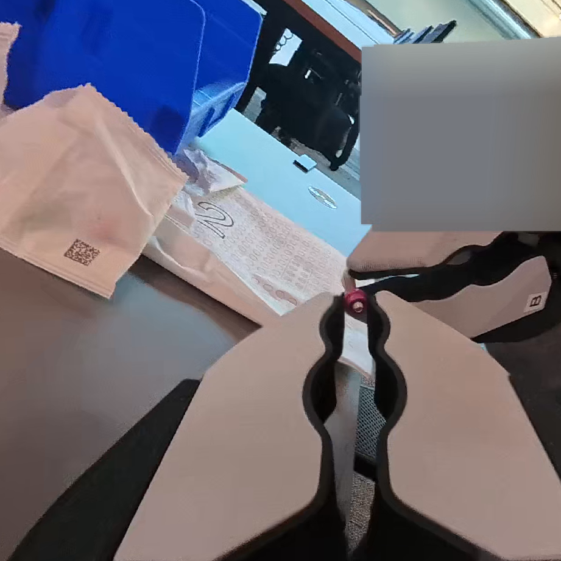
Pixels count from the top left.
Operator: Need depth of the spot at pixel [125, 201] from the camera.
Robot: ~25.1 cm
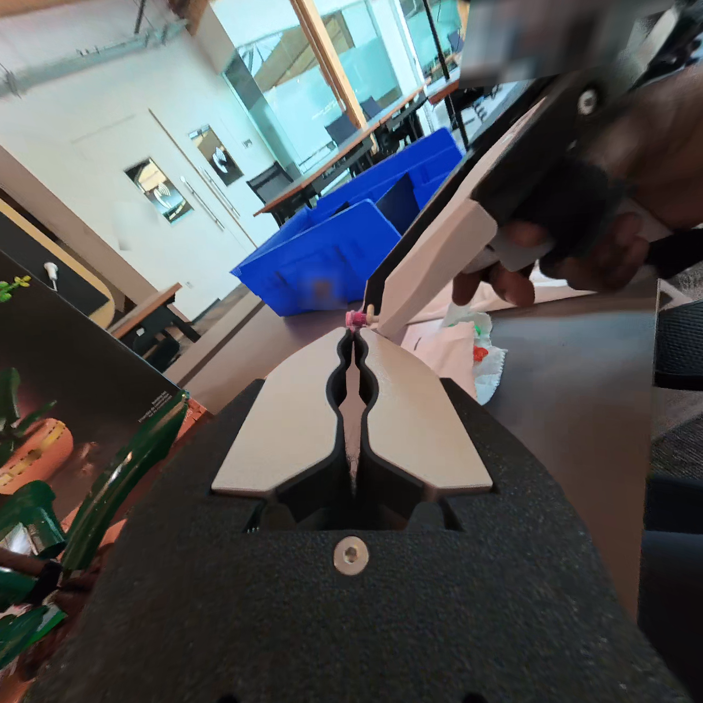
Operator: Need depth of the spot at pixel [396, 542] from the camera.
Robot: ~5.1 cm
